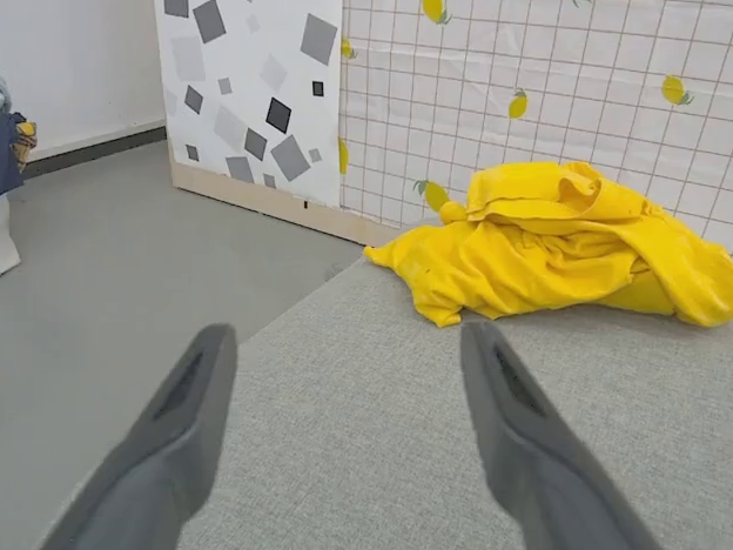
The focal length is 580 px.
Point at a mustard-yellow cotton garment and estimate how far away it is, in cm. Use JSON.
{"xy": [560, 241], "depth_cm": 37.7}
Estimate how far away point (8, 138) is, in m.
1.09
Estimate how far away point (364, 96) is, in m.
1.14
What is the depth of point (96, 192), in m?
1.61
